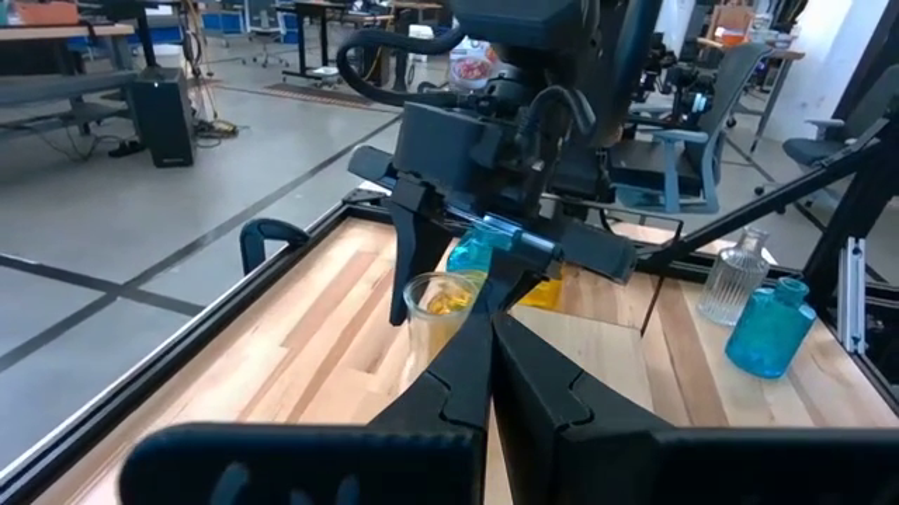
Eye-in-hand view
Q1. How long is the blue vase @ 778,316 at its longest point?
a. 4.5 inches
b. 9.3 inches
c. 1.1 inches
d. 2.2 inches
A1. a

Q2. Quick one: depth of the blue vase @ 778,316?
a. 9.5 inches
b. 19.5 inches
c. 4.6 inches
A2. b

